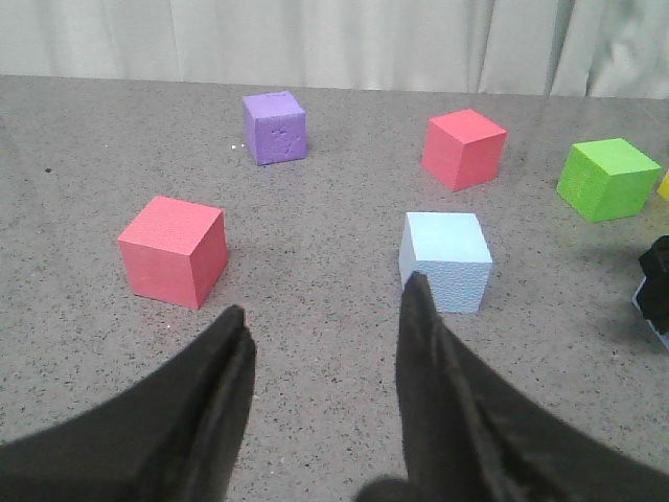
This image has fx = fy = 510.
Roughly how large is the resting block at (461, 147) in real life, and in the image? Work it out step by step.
Physical span ≈ 9.5 cm
Endpoints: (451, 189), (472, 110)
Apparent span = sqrt((472 - 451)^2 + (189 - 110)^2) = 82 px
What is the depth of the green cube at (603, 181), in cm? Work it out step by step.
Physical span ≈ 9.1 cm
Endpoints: (585, 217), (625, 142)
Apparent span = sqrt((625 - 585)^2 + (217 - 142)^2) = 85 px
Depth = focal length * physical span / apparent span = 510 * 9.1 / 85 = 54.6 cm
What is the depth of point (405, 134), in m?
0.67
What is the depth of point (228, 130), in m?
0.66
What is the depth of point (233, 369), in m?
0.10
